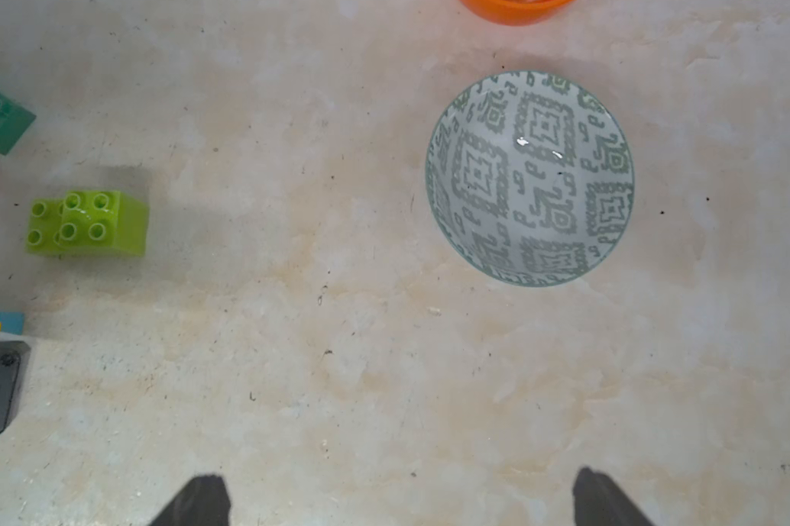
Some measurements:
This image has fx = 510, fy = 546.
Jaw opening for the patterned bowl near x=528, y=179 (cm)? That'd be about 11.9cm.
